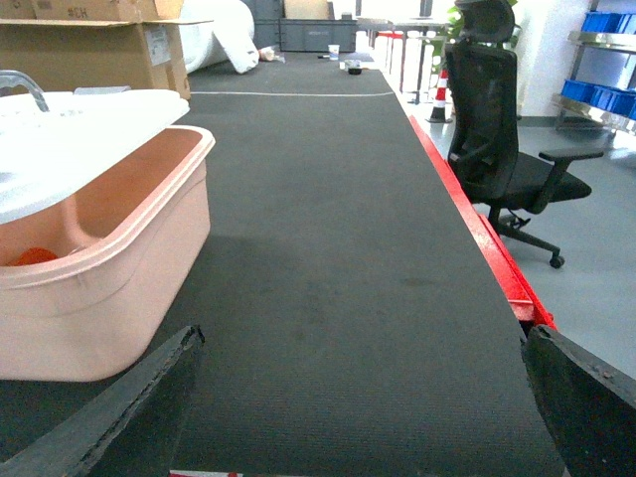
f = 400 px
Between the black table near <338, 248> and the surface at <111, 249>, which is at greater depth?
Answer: black table near <338, 248>
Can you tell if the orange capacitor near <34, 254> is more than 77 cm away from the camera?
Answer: Nope.
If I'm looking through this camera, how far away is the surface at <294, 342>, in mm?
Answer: 398
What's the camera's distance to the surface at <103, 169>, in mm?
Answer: 289
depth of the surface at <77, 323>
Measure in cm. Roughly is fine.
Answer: 29
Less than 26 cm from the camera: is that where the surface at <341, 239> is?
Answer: Nope.
